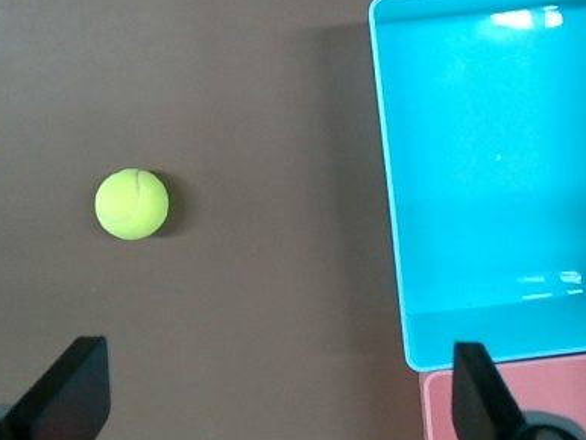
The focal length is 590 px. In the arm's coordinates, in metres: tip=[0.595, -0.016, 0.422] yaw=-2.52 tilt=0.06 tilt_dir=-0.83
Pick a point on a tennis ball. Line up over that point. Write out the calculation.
Tennis ball: pixel (132, 198)
Going straight down, the gripper lands at: (312, 176)
Offset right in the image ≈ -0.166 m
Offset up in the image ≈ -0.012 m
Image right, in the arm's axes = (cos(yaw), sin(yaw)) = (cos(-2.52), sin(-2.52)) = (-0.813, -0.582)
Image up, in the arm's axes = (-sin(yaw), cos(yaw)) = (0.582, -0.813)
Move = offset right × image right + offset up × image up = -0.166 × (-0.813, -0.582) + (-0.012) × (0.582, -0.813) = (0.128, 0.106) m
Target = tip + move = (0.595, -0.016) + (0.128, 0.106) = (0.723, 0.090) m
Length of the move = √(0.128² + 0.106²) = 0.166 m
Lined up to begin with (within 0.02 m)? 0.166 ≥ 0.02, so no
